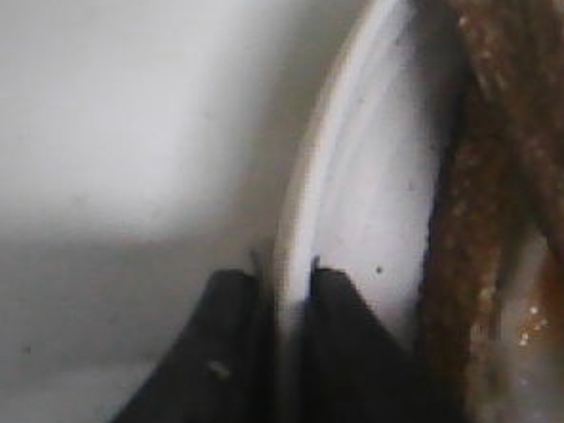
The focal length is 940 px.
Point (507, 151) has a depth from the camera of 140 mm.
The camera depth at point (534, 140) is 130 mm.
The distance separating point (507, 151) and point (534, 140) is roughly 11 mm.
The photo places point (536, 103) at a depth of 129 mm.
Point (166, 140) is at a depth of 132 mm.
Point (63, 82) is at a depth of 124 mm.
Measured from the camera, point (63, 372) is 120 mm away.
